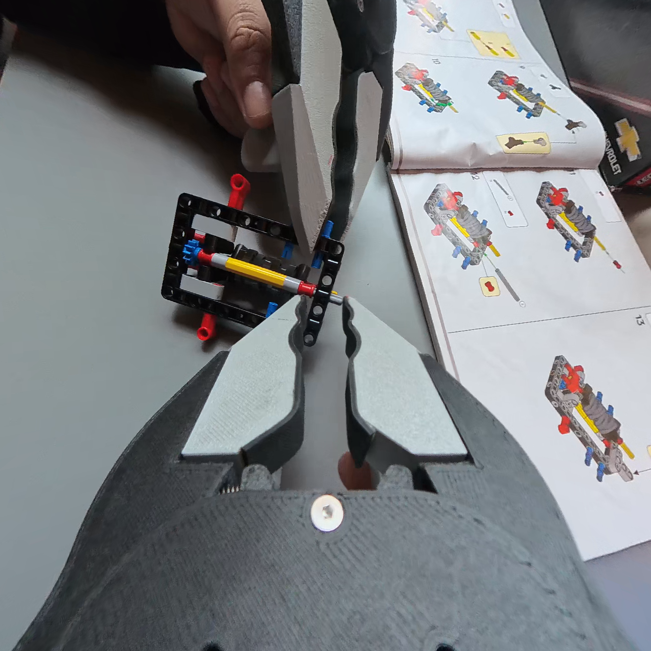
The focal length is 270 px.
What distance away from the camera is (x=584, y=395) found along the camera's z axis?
0.176 meters

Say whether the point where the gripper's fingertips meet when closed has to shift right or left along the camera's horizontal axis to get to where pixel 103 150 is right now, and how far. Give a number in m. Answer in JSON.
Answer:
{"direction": "left", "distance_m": 0.151}

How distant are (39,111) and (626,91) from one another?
1.492ft

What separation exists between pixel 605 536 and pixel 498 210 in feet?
0.708

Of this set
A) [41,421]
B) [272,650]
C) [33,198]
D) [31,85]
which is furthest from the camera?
[31,85]

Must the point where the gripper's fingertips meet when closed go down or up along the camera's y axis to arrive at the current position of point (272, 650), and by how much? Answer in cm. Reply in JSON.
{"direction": "down", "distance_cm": 5.7}

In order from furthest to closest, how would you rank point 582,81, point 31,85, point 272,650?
point 582,81 > point 31,85 > point 272,650

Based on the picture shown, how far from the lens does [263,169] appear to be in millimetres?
139

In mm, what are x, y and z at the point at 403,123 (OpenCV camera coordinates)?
(59, -151, 205)

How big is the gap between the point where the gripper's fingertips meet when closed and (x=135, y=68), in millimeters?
241

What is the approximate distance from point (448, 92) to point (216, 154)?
0.203 m

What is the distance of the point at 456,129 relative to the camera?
21.2 centimetres

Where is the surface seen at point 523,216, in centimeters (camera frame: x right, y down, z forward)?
(15.3, -8.4, 21.1)

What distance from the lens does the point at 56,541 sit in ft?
0.407

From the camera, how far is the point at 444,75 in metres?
0.242

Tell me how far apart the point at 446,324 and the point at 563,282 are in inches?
3.99

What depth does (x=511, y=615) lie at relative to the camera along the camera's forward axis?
0.039m

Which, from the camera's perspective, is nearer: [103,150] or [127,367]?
[127,367]

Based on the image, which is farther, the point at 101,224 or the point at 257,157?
the point at 101,224

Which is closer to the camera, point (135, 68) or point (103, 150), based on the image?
point (103, 150)

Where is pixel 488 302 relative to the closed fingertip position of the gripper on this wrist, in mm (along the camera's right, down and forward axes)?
(112, -2, 34)

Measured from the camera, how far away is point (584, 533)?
0.497ft

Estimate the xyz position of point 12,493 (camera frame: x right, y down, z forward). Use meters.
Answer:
(-0.146, 0.078, 0.127)

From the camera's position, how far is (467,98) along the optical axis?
0.769 ft

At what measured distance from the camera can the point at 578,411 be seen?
17.2cm

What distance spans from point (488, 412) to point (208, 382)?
0.080 meters

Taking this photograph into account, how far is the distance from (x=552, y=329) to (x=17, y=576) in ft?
1.036
